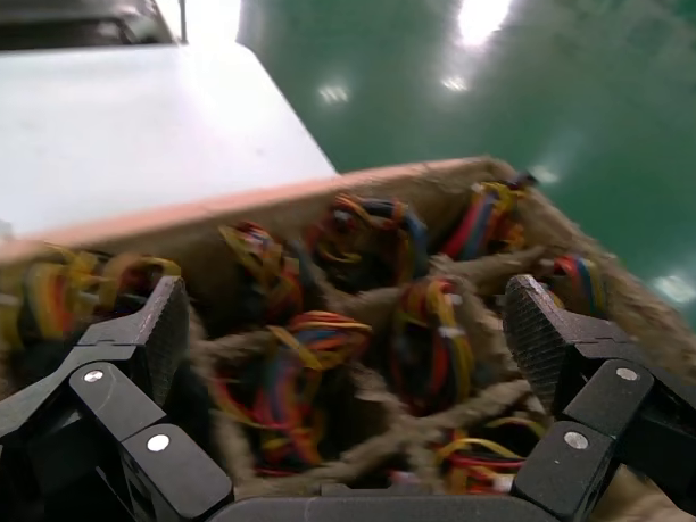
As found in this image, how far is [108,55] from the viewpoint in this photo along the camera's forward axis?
37.54 inches

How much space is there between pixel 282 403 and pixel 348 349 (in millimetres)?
52

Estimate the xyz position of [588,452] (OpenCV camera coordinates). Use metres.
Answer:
(0.038, 0.031, 0.081)

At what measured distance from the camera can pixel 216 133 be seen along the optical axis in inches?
33.97

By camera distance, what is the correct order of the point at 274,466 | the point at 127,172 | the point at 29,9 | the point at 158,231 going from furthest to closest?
the point at 29,9 → the point at 127,172 → the point at 158,231 → the point at 274,466

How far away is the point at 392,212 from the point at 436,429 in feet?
0.454

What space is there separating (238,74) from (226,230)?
2.563ft

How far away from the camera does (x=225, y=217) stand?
1.097ft

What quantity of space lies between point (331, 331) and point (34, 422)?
0.618ft

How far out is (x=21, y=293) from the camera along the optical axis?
25.9cm

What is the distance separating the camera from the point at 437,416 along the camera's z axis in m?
0.281

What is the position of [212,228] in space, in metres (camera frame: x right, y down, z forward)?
(-0.093, -0.022, 0.330)

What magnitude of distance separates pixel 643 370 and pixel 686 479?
21mm

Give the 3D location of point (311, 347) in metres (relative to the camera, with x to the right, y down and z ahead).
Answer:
(-0.020, 0.045, 0.255)

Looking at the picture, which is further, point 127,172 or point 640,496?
point 127,172

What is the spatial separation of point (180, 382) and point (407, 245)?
0.558 feet

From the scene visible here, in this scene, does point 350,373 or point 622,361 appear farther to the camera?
point 350,373

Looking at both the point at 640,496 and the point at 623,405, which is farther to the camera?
the point at 640,496

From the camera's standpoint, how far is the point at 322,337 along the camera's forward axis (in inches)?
10.34

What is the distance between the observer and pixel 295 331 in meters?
0.265

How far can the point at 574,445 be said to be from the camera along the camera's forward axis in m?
0.083

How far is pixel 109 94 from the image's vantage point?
0.876 meters

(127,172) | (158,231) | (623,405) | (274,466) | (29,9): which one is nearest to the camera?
(623,405)
